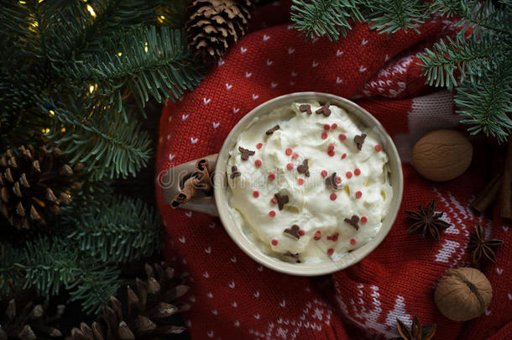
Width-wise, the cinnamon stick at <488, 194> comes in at 10 millimeters.
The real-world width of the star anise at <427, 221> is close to 27 millimeters.
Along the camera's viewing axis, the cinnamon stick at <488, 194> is 383 millimeters out.
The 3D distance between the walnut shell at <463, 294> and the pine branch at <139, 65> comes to 227 millimeters.
